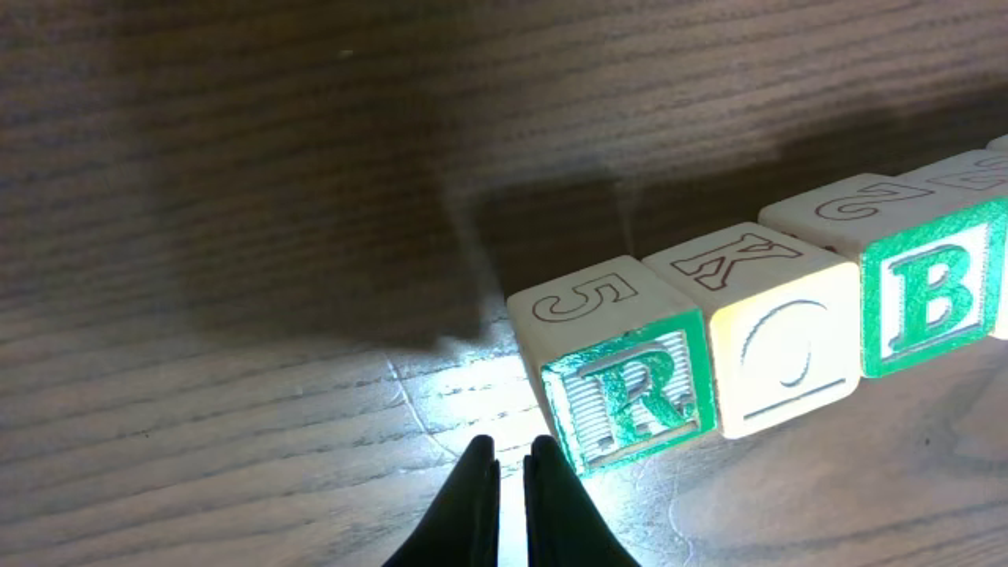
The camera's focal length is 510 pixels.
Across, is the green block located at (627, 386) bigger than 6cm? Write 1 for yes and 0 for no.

0

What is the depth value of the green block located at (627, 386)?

0.089m

